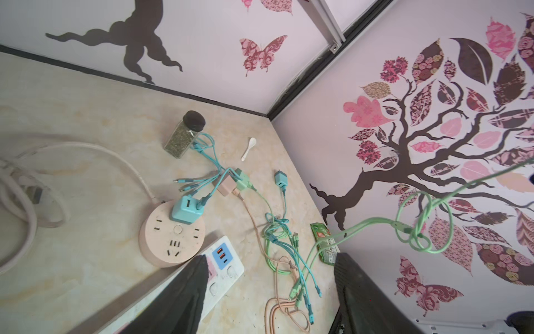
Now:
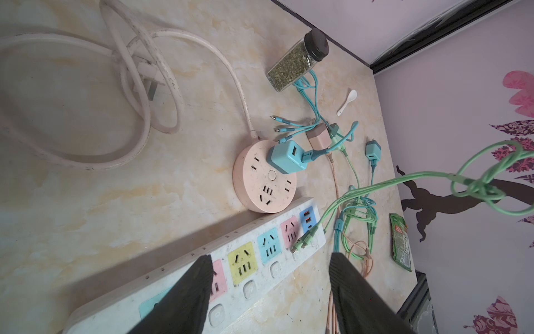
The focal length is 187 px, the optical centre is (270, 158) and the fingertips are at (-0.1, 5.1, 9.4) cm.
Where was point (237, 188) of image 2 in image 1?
[145, 252]
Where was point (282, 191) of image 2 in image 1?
[191, 240]
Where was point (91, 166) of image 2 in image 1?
out of view
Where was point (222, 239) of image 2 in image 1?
[130, 306]
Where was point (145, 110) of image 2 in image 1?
[30, 214]
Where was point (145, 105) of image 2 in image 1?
[29, 210]
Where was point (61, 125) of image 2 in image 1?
out of view
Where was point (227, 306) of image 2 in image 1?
out of view
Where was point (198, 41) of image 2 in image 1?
[81, 145]
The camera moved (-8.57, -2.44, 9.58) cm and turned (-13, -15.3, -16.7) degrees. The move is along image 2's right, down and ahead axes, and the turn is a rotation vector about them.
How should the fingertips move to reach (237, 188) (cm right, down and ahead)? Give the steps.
In image 1: (145, 252)
Lens distortion: small
Corrected for the turn = (145, 252) rotated by (13, 15.3, 16.7) degrees = (201, 170)
Shift in x = 201 - 237 = -36 px
Pixels from centre = 201 - 270 = -69 px
Depth = (focal length * move right - pixels from centre * move ahead) / shift = (187 * (-8.57) - (-69) * 9.58) / (-36) = (-1602.59 - (-661.02)) / (-36) = -941.57 / (-36) = 26.2 cm
Right of the camera ~ -4.6 cm
Down from the camera ~ 3.8 cm
Offset = (right, down, depth) - fingertips = (-4.6, 3.8, 26.2) - (-0.1, 5.1, 9.4) = (-4.5, -1.3, 16.8) cm
Between the fingers? no
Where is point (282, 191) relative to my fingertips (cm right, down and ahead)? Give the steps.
In image 1: (191, 240)
Lens distortion: small
Corrected for the turn = (191, 240) rotated by (13, 15.3, 16.7) degrees = (236, 174)
Shift in x = 236 - 282 = -46 px
Pixels from centre = 236 - 270 = -34 px
Depth = (focal length * move right - pixels from centre * move ahead) / shift = (187 * (-8.57) - (-34) * 9.58) / (-46) = (-1602.59 - (-325.72)) / (-46) = -1276.87 / (-46) = 27.8 cm
Right of the camera ~ 1.8 cm
Down from the camera ~ 4.6 cm
Offset = (right, down, depth) - fingertips = (1.8, 4.6, 27.8) - (-0.1, 5.1, 9.4) = (1.9, -0.5, 18.4) cm
Between the fingers? no
